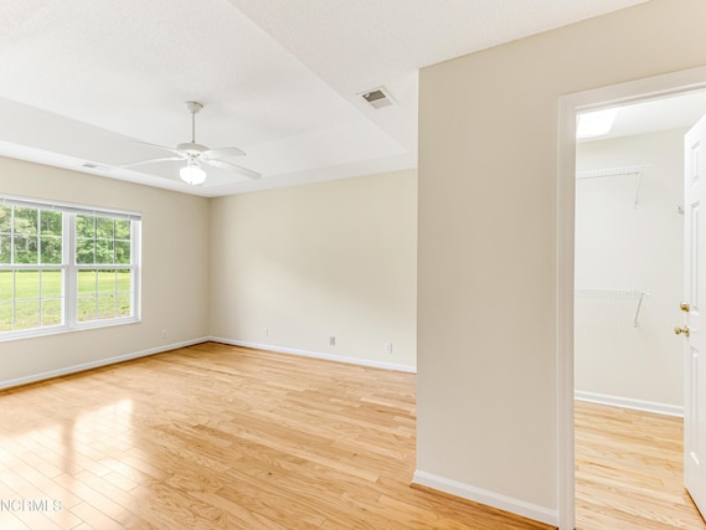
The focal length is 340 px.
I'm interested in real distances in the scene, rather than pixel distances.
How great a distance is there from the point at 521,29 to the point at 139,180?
480cm

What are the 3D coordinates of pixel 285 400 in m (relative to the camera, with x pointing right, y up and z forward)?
(-0.66, -1.33, 3.33)

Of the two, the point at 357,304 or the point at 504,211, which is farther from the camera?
the point at 357,304

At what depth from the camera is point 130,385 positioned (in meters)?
3.73

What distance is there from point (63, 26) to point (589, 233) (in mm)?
4227

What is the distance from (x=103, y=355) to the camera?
448 cm

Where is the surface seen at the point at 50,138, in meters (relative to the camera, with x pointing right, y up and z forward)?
(-2.99, 1.25, 3.31)

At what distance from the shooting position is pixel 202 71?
7.85 feet

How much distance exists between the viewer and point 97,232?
4.50 meters

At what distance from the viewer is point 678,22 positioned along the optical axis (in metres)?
1.49

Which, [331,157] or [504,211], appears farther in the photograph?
[331,157]

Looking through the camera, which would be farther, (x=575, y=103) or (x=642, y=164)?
(x=642, y=164)

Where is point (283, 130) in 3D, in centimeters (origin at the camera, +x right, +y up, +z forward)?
(-75, 144, 365)

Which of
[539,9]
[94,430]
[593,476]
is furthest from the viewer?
[94,430]

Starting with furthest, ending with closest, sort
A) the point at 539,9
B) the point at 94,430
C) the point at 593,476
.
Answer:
the point at 94,430 → the point at 593,476 → the point at 539,9

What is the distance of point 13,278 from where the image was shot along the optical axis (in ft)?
12.3

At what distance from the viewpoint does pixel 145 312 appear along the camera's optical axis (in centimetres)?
498

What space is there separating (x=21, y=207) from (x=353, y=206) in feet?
12.6

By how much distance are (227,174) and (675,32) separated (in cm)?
454

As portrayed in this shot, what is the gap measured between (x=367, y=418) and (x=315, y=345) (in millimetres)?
2031

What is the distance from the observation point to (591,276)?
3.23 m

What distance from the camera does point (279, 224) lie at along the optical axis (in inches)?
204

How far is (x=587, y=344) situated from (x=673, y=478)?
1.30m
